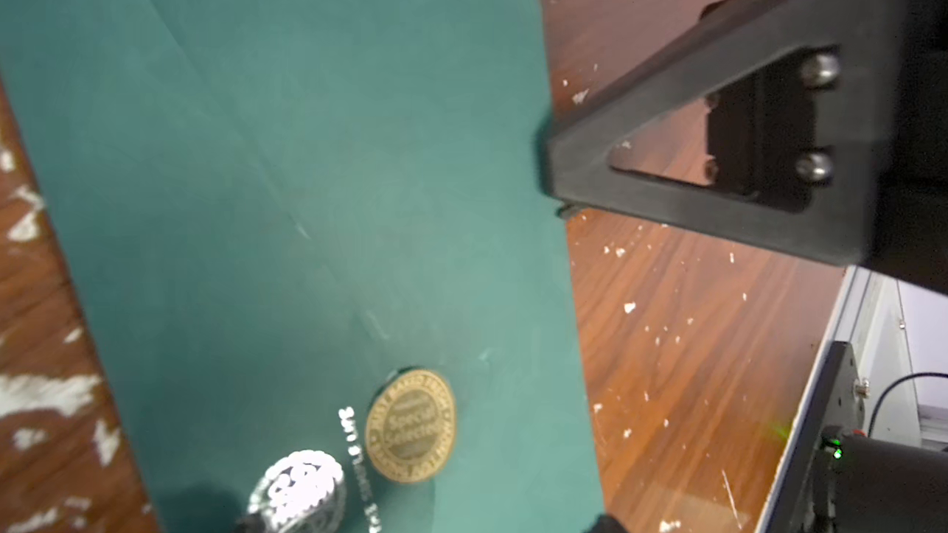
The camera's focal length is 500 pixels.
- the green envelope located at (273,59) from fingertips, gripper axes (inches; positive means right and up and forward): (-1.2, 2.9, 1.7)
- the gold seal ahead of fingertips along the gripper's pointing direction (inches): 0.9
